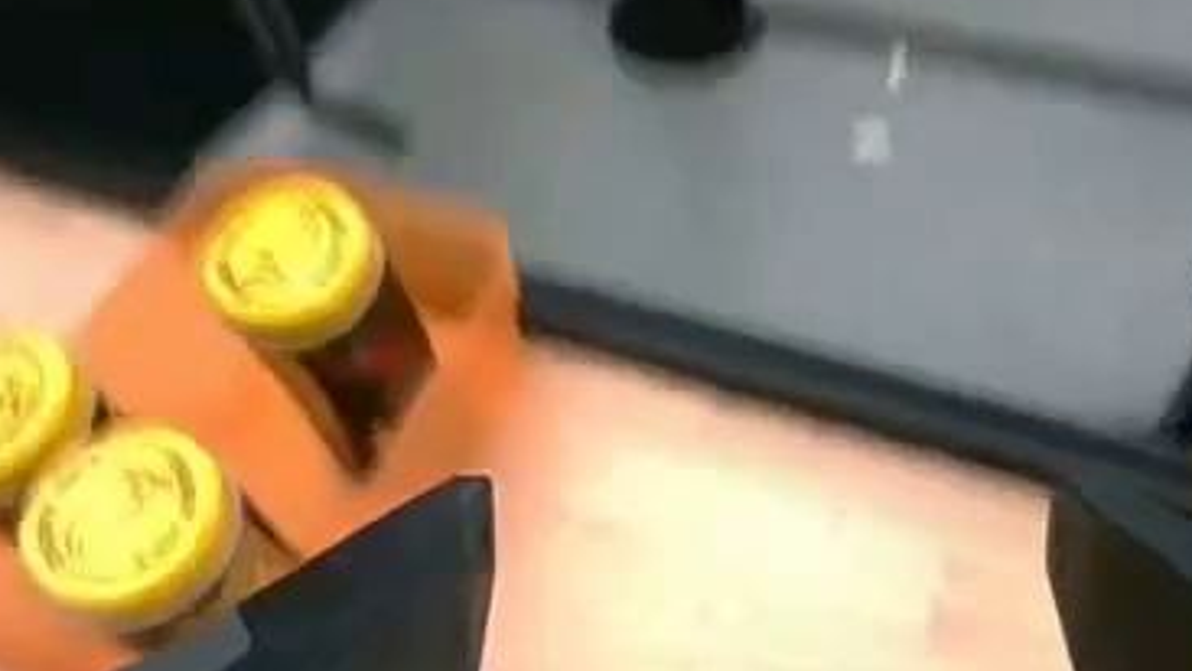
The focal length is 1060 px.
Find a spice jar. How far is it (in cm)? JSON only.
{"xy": [307, 294], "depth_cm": 28.7}
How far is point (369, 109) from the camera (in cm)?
171.4
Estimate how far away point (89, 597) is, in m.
0.241
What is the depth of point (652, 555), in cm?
35.2
